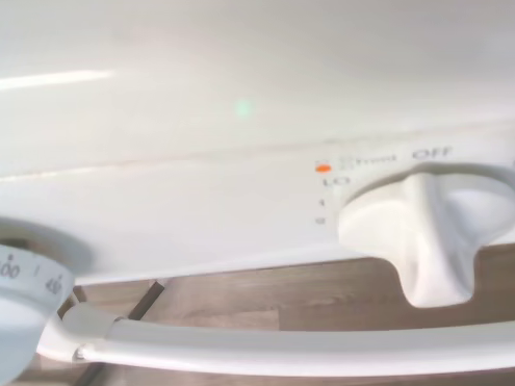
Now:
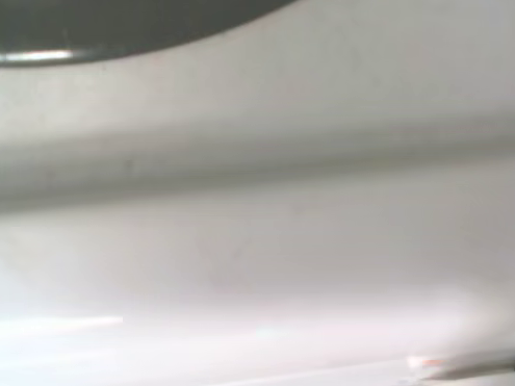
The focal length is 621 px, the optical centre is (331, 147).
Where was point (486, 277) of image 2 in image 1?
[337, 45]
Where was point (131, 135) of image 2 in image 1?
out of view
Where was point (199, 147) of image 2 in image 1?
out of view
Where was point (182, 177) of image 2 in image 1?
out of view
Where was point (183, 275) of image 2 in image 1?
[96, 34]
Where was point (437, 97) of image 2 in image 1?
out of view
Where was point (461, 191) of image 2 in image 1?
out of view
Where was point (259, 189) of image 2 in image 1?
out of view
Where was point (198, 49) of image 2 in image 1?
out of view
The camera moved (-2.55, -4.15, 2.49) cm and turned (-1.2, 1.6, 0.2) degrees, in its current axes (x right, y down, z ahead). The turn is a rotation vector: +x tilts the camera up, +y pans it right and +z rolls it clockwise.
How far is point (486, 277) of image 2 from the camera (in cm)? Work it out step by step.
Match in image 1: (337, 45)
Lens distortion: small
Without the rotation = (337, 45) rotated by (1.2, -1.6, -0.2) degrees = (319, 32)
Shift in y = 32 - 277 = -245 px
Pixels from centre = 32 - 147 = -115 px
Depth = (focal length · move down - pixels from centre · move ahead) / shift = (621 · (-4.15) - (-115) · 2.49) / (-245) = (-2577.15 - (-286.35)) / (-245) = -2290.8 / (-245) = 9.4 cm
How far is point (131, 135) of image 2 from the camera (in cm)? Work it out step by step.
Match in image 1: out of view, so can't triangulate
Estimated depth ≈ 10.0 cm
